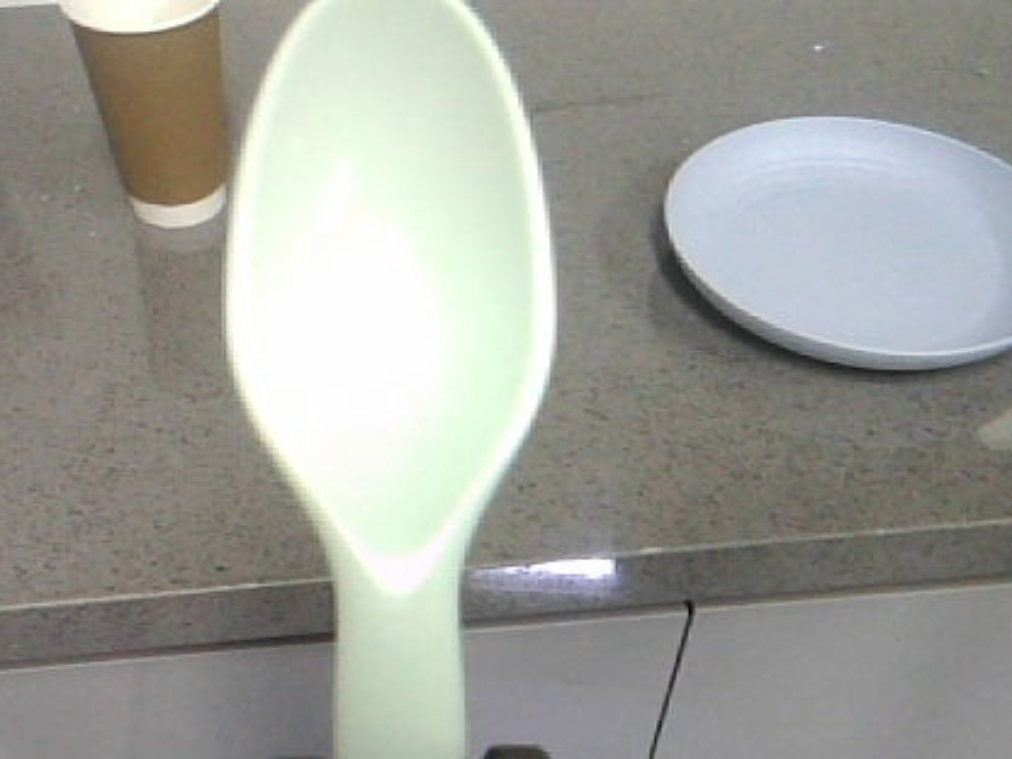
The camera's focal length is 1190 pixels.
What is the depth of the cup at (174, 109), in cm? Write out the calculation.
True size ~ 6.9 cm
Edges: (103, 115), (225, 106)
Size in the image = sqrt((225 - 103)**2 + (115 - 106)**2) = 122 px
Depth = focal length * true size / size in the image = 1190 * 6.9 / 122 = 67.3 cm
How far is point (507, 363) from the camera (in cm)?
13.7
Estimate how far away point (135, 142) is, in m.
0.688
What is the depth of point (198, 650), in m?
0.589
